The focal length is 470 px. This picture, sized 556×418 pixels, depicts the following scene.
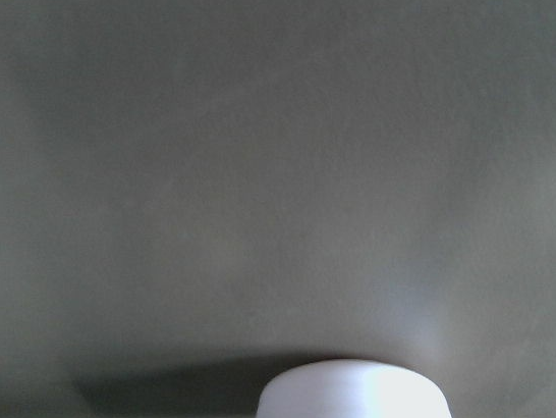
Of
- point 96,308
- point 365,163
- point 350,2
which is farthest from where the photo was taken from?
point 96,308

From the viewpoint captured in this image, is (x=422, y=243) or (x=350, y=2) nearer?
(x=350, y=2)

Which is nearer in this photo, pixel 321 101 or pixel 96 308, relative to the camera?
pixel 321 101

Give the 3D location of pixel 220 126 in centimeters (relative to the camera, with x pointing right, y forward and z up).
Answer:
(-1.0, 7.8, 1.4)

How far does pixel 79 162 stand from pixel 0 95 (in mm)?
17

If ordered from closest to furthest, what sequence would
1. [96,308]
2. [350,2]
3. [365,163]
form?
[350,2]
[365,163]
[96,308]

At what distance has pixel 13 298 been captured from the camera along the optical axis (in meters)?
0.123

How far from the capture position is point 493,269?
0.103m

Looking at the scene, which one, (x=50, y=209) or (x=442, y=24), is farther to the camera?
(x=50, y=209)

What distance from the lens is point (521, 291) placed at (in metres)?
0.108

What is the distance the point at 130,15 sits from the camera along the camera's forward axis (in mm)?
64

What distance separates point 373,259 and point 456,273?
1.9 centimetres

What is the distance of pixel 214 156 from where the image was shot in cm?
8.3

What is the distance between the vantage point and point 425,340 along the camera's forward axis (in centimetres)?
12.9

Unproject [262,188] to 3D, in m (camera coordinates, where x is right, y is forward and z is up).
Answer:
(-0.003, 0.088, 0.004)

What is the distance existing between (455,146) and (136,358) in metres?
0.115

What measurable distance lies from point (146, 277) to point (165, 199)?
0.097 ft

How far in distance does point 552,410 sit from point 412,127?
13.8 cm

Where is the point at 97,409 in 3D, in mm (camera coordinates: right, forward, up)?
(-71, 184, -78)

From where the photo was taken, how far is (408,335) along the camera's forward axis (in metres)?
0.127

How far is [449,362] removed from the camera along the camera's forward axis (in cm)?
13.8

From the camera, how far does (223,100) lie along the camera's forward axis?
74mm
